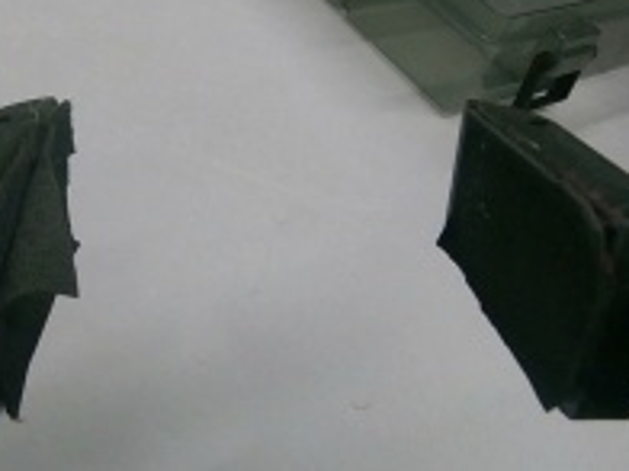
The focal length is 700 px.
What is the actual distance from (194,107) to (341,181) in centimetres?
5.1

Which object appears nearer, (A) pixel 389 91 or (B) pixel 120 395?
(B) pixel 120 395

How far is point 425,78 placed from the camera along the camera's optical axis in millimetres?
247

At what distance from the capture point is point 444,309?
0.630 ft

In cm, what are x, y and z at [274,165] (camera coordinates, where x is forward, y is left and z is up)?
(20.7, 1.2, 2.1)

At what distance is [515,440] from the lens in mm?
173

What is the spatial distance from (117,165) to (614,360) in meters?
0.139

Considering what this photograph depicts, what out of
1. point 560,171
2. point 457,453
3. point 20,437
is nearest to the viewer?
point 560,171

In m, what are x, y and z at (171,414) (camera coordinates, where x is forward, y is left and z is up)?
(0.149, 0.031, -0.038)

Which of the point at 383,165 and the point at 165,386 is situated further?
the point at 383,165

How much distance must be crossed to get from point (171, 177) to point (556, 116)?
0.151 m

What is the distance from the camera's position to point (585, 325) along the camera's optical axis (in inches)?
3.36

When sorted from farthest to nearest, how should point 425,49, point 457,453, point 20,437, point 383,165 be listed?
point 425,49
point 383,165
point 457,453
point 20,437

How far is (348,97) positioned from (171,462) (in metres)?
0.141

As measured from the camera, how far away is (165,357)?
157 millimetres

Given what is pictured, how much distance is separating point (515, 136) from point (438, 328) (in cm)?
9.5

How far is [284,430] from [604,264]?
0.092m

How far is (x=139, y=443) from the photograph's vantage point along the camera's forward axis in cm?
14.3

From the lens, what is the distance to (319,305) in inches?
7.09

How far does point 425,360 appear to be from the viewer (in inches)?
7.06

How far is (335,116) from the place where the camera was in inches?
9.08

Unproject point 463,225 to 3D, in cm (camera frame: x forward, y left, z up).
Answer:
(11.2, -2.3, 0.2)

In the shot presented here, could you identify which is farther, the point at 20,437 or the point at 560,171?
the point at 20,437
